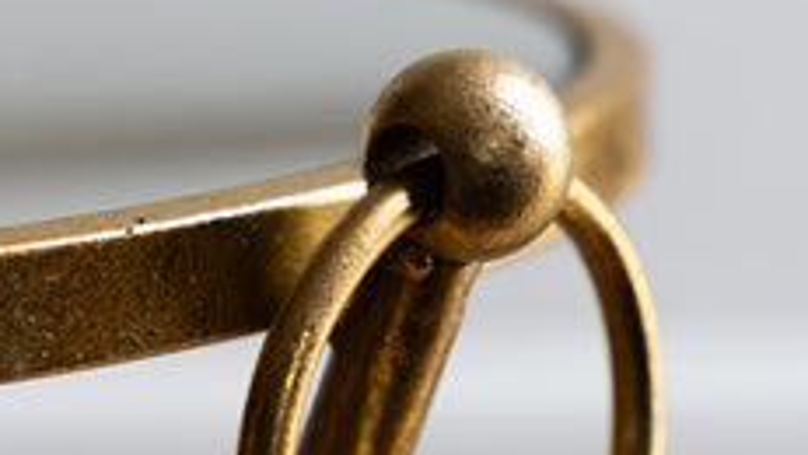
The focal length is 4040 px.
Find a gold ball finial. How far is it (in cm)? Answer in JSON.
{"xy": [477, 148], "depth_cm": 46.1}
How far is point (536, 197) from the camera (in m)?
0.466
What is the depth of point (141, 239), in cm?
46.1
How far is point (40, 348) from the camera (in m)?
0.459
